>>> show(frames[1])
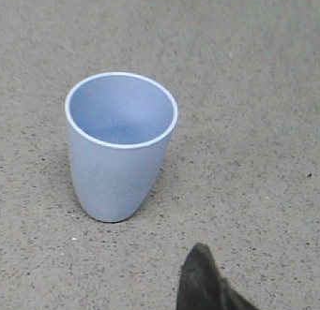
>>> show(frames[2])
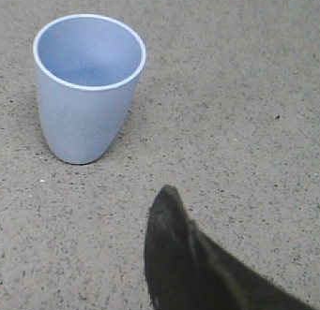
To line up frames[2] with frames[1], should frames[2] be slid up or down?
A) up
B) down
B

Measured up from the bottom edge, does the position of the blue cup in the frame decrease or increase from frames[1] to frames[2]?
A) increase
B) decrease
A

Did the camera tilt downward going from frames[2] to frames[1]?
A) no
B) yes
A

